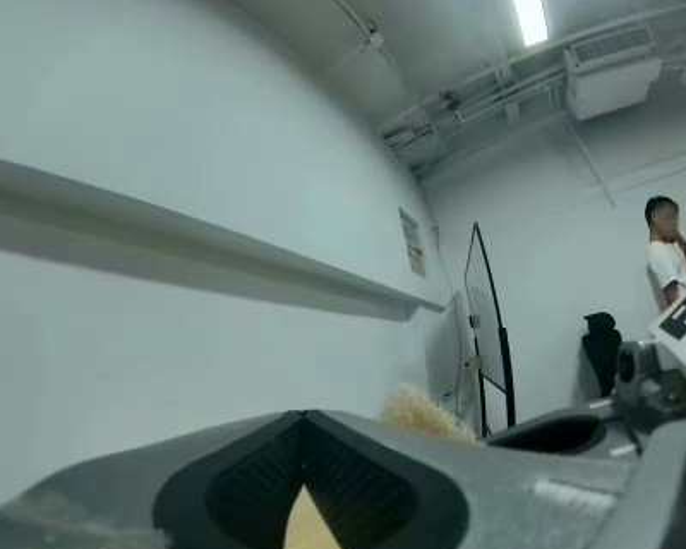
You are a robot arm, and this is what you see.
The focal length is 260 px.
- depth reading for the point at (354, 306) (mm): 1319
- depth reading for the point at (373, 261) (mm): 1285
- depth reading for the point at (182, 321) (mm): 641
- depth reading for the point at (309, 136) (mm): 1132
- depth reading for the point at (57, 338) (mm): 368
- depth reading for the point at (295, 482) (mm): 91
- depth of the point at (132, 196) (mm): 464
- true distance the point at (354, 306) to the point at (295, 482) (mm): 1233
